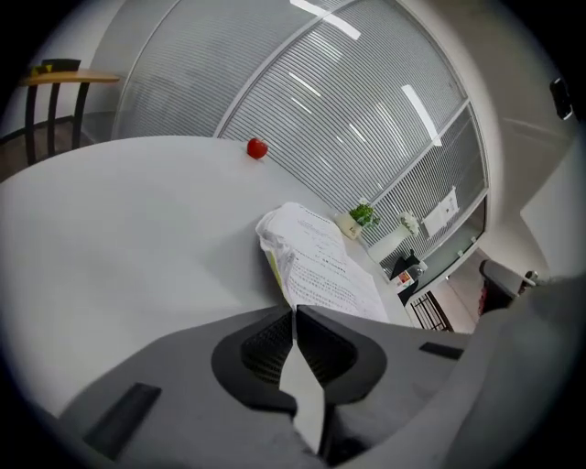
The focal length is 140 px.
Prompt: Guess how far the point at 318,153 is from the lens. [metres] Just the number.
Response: 0.783

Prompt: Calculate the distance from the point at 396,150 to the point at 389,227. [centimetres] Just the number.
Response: 63.5

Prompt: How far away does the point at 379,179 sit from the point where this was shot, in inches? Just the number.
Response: 34.2

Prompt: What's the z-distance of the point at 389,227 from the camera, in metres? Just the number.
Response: 1.077

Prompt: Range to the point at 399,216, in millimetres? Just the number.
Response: 632

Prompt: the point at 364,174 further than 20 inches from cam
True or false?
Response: True.

